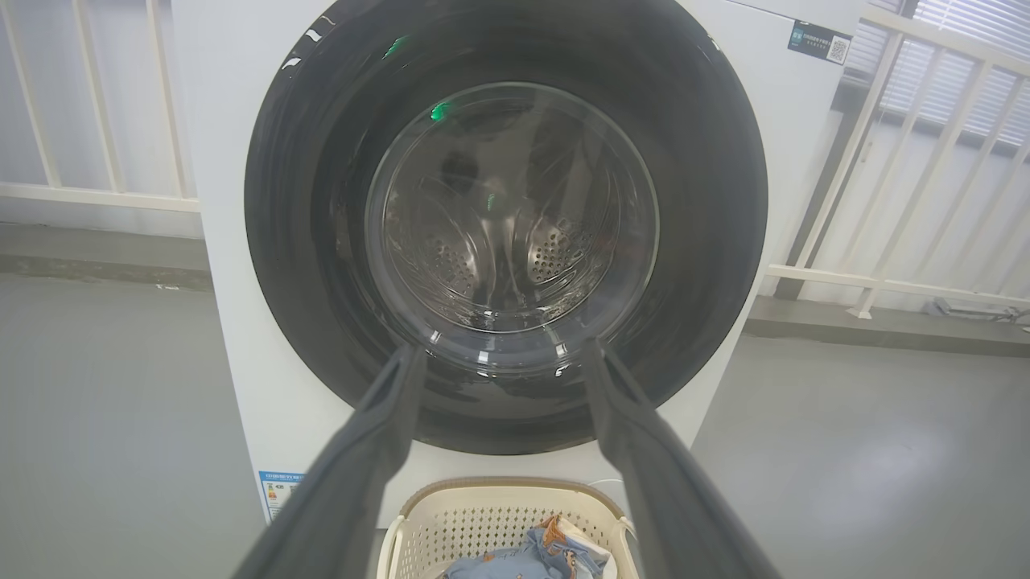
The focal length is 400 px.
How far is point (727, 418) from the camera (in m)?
0.932
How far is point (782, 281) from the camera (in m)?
1.574
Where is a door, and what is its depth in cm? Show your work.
Location: (691, 240)
Endpoints: (247, 227), (764, 227)
Size in the image = 764 - 247 = 517 px
Actual size: about 46.3 cm
Depth = focal length * actual size / size in the image = 400 * 46.3 / 517 = 35.8 cm
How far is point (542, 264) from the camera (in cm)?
45.5
